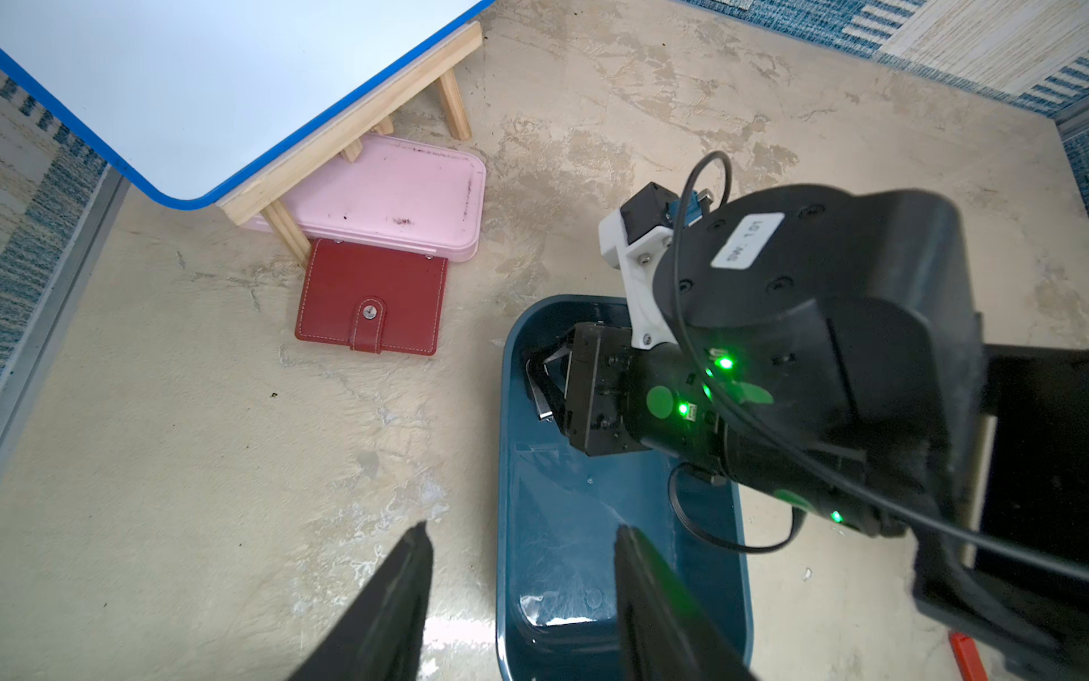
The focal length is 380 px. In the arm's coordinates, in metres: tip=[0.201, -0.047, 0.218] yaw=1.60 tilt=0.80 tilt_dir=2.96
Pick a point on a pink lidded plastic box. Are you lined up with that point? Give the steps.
Pink lidded plastic box: pixel (396, 195)
Going straight down, the gripper lands at: (472, 489)
Error right in the picture ≈ -0.072 m
Error up in the picture ≈ 0.209 m
Picture right, in the arm's axes = (cos(yaw), sin(yaw)) = (cos(1.60), sin(1.60)) = (-0.029, 1.000)
Picture up, in the arm's axes = (-sin(yaw), cos(yaw)) = (-1.000, -0.029)
Move = error right × picture right + error up × picture up = -0.072 × (-0.029, 1.000) + 0.209 × (-1.000, -0.029) = (-0.207, -0.078) m
New position = tip + move = (0.201, -0.047) + (-0.207, -0.078) = (-0.006, -0.125) m
Length of the move = √((-0.207)² + (-0.078)²) = 0.221 m
Lined up (within 0.02 m)? 0.221 ≥ 0.02, so no
